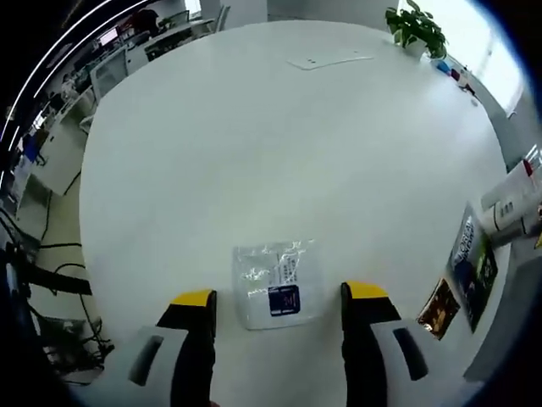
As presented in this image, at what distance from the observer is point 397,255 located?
125mm

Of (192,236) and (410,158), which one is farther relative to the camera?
(410,158)

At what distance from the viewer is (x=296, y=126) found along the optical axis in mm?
184

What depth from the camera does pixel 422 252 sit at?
0.406ft

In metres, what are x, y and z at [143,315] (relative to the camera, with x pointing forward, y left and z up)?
(0.109, 0.123, -0.105)

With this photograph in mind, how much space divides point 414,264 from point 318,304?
0.10m

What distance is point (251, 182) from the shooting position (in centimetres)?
15.8

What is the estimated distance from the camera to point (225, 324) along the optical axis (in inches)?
4.38

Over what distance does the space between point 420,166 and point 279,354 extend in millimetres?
244

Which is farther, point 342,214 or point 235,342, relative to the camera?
point 342,214

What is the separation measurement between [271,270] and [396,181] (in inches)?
5.92

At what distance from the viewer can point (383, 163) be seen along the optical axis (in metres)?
0.16

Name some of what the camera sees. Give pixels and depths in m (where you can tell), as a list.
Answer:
- potted plant (415,26)
- clear sachet (278,282)
- paper sheet (327,61): 0.271 m

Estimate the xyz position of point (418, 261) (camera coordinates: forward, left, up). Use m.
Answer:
(0.121, -0.136, -0.054)

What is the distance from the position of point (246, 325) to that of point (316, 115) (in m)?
0.22

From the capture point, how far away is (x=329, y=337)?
0.10m

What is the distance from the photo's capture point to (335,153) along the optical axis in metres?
0.17

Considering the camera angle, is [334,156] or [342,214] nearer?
[342,214]
